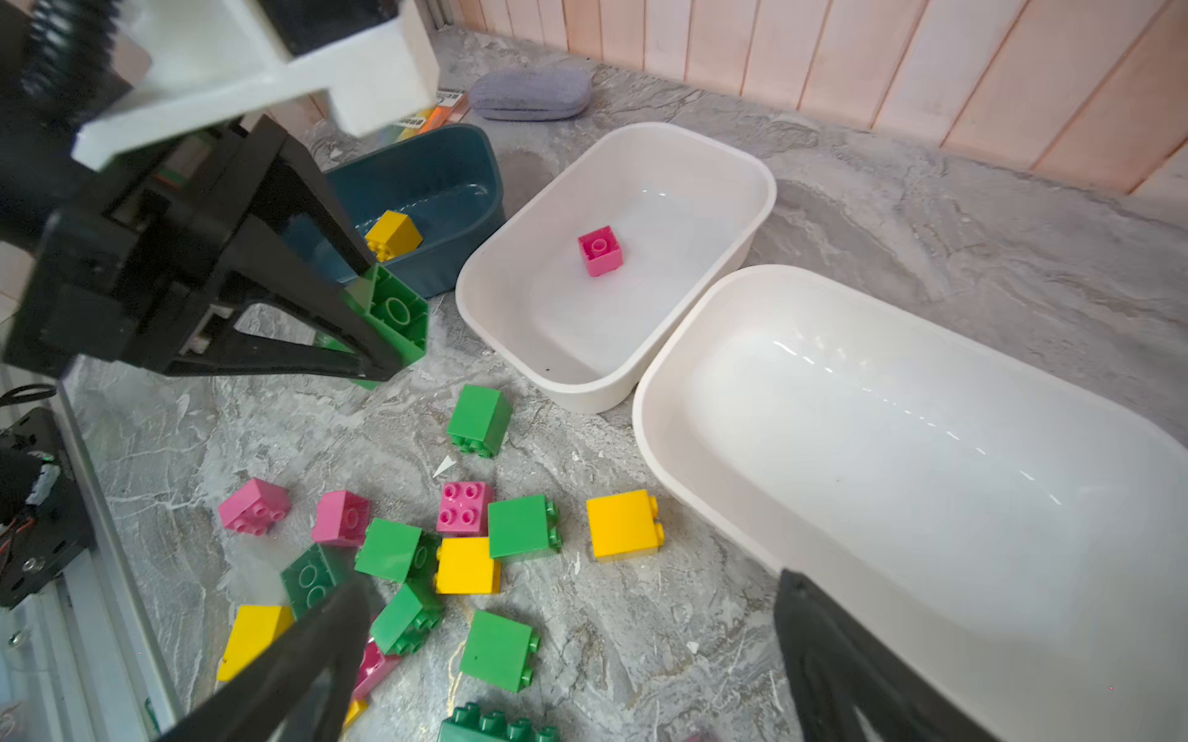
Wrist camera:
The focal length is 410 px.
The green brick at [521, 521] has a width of 43 millimeters.
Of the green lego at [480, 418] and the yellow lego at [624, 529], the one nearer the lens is the yellow lego.
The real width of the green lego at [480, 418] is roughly 41 millimeters.
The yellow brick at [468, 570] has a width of 42 millimeters.
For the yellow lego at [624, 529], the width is 39 millimeters.
